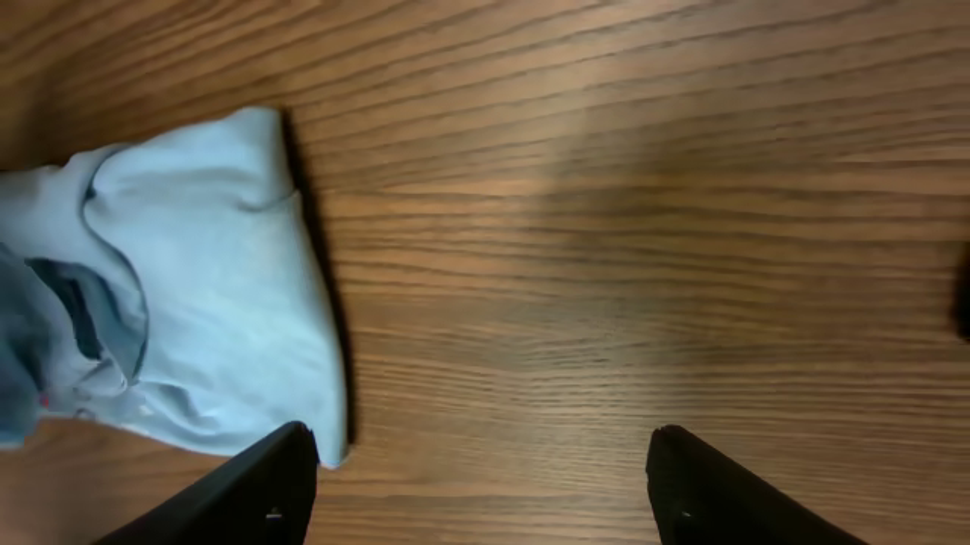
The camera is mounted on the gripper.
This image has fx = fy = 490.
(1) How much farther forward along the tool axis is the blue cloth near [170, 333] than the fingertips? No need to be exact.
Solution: 6 inches
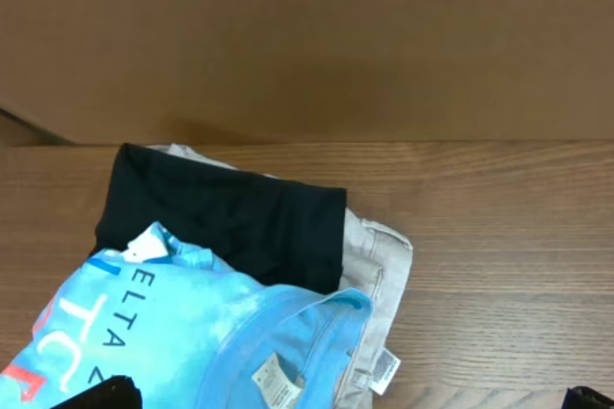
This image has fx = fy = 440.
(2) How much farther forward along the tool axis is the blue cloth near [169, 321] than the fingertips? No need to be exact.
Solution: 7 inches
